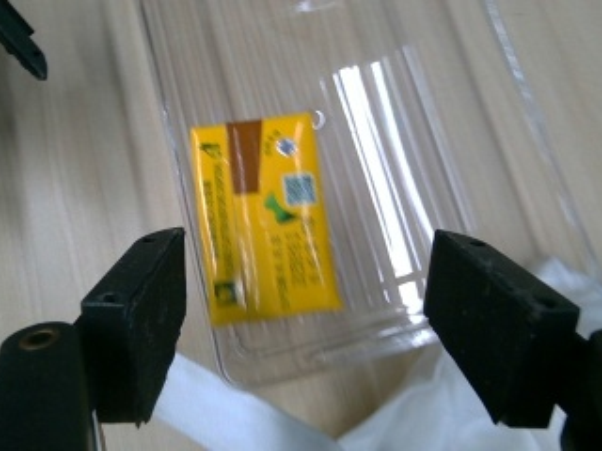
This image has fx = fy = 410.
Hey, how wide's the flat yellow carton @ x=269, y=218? About 3.8 centimeters
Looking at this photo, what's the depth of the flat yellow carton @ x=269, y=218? About 12.4 centimeters
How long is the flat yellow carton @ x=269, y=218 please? About 6.1 centimeters
